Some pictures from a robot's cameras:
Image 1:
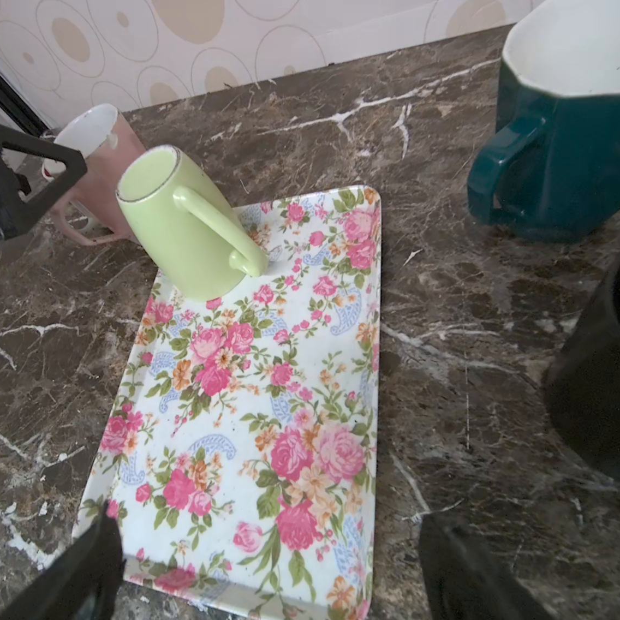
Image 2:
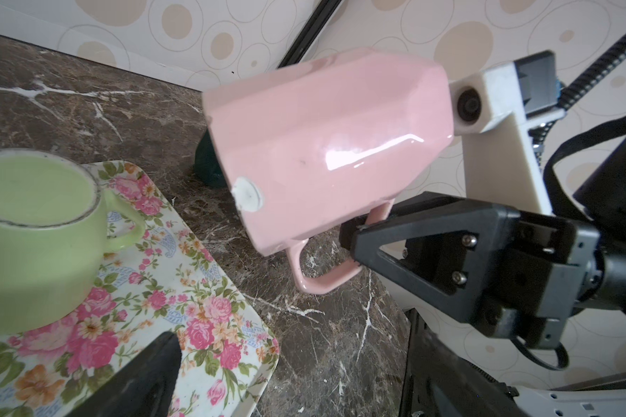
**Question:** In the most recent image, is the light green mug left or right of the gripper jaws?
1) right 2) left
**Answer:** 2

